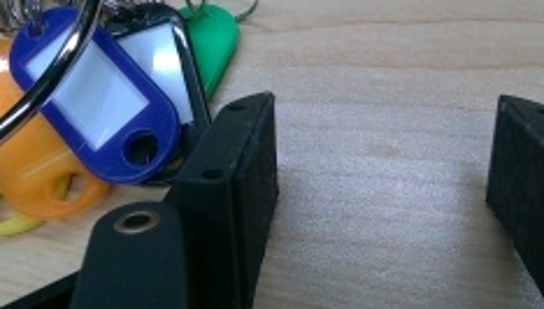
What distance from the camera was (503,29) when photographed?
0.124 m

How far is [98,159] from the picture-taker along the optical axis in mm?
106

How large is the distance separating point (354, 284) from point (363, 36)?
0.062 metres

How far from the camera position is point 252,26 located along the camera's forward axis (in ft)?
0.435

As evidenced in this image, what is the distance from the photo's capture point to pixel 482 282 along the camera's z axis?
0.100 metres

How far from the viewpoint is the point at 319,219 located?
0.360ft

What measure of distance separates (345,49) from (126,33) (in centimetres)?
5.2

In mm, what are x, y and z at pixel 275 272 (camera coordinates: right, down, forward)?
(1, 24, 106)

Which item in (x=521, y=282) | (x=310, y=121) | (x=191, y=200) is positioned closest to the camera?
(x=191, y=200)

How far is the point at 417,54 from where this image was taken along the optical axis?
0.123 meters

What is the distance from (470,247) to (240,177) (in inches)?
2.27

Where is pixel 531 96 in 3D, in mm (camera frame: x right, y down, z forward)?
(63, -14, 115)

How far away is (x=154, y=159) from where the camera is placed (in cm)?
10.4

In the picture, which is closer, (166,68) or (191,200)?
(191,200)

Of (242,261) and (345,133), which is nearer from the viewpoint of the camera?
(242,261)

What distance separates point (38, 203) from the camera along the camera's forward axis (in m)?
0.111

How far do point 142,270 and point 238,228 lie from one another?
15 mm

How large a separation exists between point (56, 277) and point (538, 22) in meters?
0.129

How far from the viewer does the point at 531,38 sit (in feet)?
0.400

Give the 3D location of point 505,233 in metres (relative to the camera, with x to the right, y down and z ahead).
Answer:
(0.050, 0.017, 0.103)

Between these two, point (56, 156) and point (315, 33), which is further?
point (315, 33)

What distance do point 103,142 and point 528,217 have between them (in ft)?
0.265

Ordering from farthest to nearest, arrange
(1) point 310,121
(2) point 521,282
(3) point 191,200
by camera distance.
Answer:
1. (1) point 310,121
2. (2) point 521,282
3. (3) point 191,200
